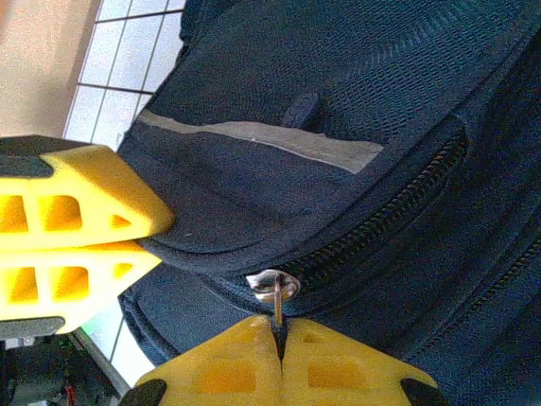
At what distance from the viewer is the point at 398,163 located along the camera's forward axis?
0.09m

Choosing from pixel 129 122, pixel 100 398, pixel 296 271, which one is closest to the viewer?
pixel 296 271

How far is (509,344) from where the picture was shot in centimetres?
13.0

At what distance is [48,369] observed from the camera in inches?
16.57

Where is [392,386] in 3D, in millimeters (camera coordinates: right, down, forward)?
(20, 30, 60)

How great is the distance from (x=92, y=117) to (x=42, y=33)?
20.6cm

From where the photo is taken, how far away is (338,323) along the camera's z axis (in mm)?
111

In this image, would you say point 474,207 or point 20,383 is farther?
point 20,383

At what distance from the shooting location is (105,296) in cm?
11.3

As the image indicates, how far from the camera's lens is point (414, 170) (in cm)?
9.3

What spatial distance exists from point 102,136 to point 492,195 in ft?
1.63

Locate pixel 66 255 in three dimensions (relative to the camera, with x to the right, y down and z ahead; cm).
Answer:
(-5.8, 1.5, 10.6)

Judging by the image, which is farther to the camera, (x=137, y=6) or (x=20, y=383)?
(x=137, y=6)

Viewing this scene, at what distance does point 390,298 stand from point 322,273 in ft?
0.09

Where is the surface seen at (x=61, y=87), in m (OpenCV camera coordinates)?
(-0.360, -0.198, 0.637)

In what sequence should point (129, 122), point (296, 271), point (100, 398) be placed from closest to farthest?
point (296, 271) < point (100, 398) < point (129, 122)

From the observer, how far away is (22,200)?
103 millimetres

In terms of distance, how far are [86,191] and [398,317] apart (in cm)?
9.9

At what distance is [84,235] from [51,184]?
0.02 meters

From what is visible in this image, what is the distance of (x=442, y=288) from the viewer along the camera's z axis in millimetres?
117

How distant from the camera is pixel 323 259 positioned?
0.10 m

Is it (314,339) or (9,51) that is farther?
(9,51)
